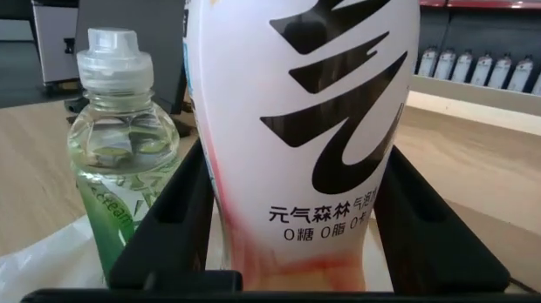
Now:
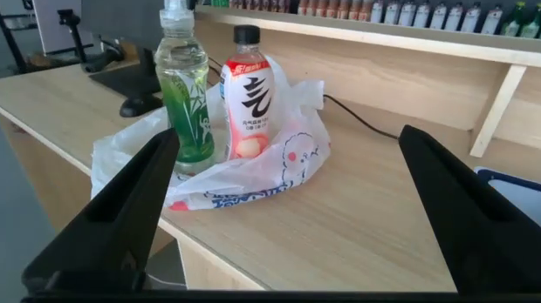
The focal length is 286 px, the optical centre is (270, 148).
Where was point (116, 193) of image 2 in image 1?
on the gripper
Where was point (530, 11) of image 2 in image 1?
out of view
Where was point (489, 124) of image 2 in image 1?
out of view
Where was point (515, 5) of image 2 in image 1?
out of view
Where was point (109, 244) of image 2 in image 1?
on the gripper
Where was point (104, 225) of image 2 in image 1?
on the gripper
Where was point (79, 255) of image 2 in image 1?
on the gripper
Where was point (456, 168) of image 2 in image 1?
on the gripper
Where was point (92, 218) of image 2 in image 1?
on the gripper
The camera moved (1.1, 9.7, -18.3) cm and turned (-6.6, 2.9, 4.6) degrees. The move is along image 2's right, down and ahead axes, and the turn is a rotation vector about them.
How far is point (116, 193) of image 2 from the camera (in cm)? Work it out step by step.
Match in image 1: it moves with the camera, so can't triangulate
Depth by eye ≈ 8.4 cm
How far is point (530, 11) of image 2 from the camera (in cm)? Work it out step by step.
Match in image 1: out of view, so can't triangulate
Depth by eye ≈ 147.3 cm
